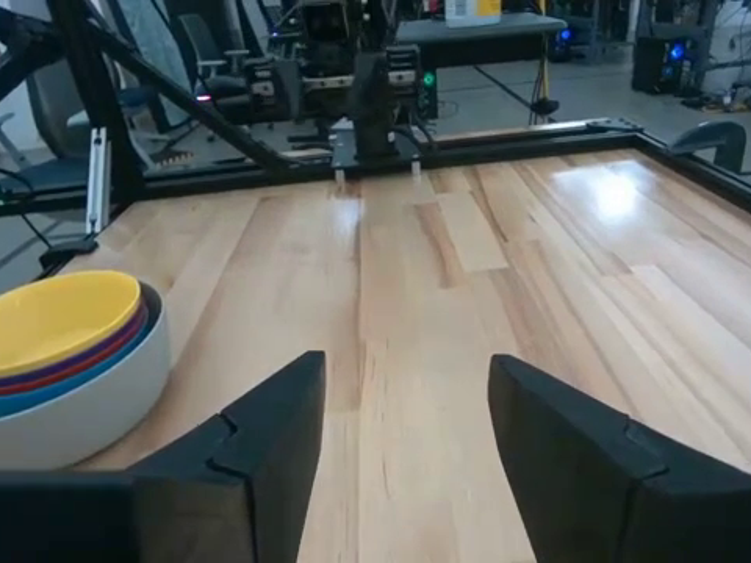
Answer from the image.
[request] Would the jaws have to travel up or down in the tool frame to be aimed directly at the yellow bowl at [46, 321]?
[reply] Down.
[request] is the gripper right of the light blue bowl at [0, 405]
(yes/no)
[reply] Yes.
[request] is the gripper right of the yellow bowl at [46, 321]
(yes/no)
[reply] Yes.
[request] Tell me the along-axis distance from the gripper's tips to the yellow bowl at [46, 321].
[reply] Roughly 23.9 cm.
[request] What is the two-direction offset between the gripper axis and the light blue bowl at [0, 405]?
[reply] Left 21.8 cm; down 10.7 cm.
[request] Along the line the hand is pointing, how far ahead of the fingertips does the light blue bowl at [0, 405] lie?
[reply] Roughly 14.2 cm.
